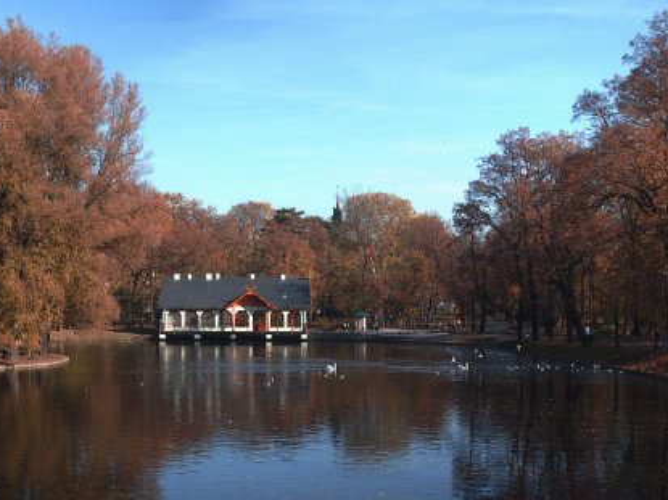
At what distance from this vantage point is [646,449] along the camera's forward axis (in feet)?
93.7

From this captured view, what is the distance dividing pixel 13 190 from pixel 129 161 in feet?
35.6

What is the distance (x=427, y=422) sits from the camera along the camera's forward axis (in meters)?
34.2

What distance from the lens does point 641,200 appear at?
5570cm

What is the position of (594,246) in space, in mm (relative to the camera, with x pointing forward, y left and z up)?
(61125, -14929, 185)

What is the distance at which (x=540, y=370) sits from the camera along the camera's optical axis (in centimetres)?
6101

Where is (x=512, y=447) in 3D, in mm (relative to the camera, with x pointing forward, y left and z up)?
(28799, -4852, -5417)

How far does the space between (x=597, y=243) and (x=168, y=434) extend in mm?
35703

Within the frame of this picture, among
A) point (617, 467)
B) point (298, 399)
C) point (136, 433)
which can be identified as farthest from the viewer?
point (298, 399)

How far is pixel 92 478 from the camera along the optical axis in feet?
74.7

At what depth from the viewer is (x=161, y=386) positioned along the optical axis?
47352 mm

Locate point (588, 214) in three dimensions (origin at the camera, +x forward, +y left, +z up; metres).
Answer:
(59.67, -14.22, 1.99)

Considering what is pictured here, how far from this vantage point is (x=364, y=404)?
39550 mm

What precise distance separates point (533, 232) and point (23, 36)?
38.4 m

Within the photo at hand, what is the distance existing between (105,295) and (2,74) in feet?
47.3

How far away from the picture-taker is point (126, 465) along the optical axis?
24550mm

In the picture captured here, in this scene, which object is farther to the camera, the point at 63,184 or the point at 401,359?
the point at 401,359

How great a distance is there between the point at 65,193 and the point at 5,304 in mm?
7228

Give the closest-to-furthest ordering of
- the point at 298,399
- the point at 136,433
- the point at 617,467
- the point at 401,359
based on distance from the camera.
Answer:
the point at 617,467
the point at 136,433
the point at 298,399
the point at 401,359

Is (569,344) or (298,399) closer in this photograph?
(298,399)

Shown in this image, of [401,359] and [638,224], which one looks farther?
[401,359]

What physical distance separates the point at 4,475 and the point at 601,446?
16.0m

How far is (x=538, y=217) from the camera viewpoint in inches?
2928
